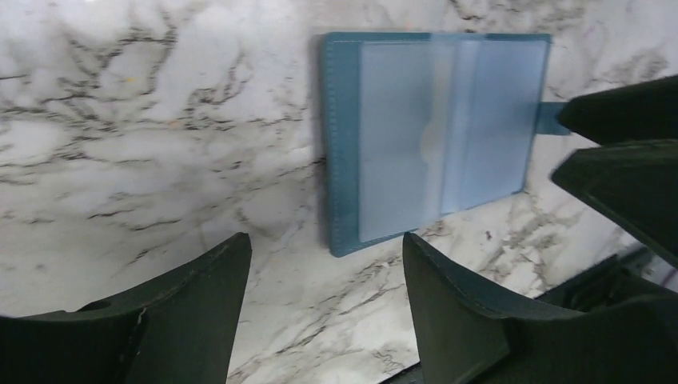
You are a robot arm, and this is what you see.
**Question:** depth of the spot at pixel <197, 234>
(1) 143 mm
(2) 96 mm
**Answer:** 1

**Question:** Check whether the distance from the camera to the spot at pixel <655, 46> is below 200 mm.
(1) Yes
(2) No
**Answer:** 2

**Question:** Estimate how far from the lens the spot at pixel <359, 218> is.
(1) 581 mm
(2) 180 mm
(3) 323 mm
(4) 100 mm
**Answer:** 2

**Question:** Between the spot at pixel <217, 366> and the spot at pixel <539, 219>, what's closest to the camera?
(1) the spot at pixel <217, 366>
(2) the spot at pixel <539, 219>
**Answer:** 1

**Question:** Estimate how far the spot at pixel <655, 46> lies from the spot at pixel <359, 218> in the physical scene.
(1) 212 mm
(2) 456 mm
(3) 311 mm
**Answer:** 3

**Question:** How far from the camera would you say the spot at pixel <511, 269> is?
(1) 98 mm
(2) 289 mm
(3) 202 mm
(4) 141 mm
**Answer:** 2

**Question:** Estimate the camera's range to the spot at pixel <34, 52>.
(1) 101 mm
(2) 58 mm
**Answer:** 1

